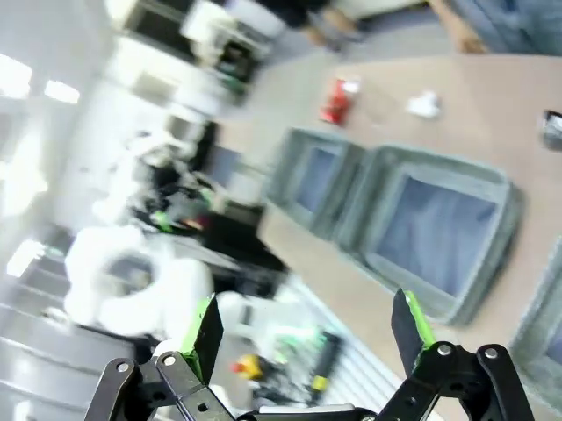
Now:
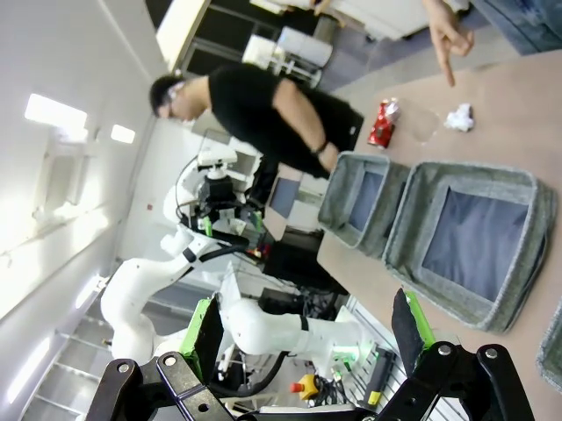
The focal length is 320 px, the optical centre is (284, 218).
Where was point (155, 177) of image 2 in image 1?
[93, 140]
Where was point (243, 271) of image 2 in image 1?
[181, 243]
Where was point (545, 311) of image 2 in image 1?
[507, 310]
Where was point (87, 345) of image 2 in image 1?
[26, 316]
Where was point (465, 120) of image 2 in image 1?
[431, 108]
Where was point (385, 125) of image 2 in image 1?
[343, 104]
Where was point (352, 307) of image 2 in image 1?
[294, 287]
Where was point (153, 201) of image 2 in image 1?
[88, 164]
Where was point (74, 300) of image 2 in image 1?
[8, 269]
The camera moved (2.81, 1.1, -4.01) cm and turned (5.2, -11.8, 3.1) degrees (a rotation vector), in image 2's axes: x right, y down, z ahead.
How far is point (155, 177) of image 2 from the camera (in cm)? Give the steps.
Match in image 1: (93, 140)
Lens distortion: too large to triangulate
Depth by eye: about 571.1 cm
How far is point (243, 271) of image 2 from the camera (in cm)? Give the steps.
Match in image 1: (181, 243)
Lens distortion: small
With the camera's turn undone = (181, 243) rotated by (-5.2, 11.8, -3.1) degrees = (252, 275)
Parallax in x = 252 - 243 = 9 px, too small to triangulate
Depth by eye: about 298.1 cm
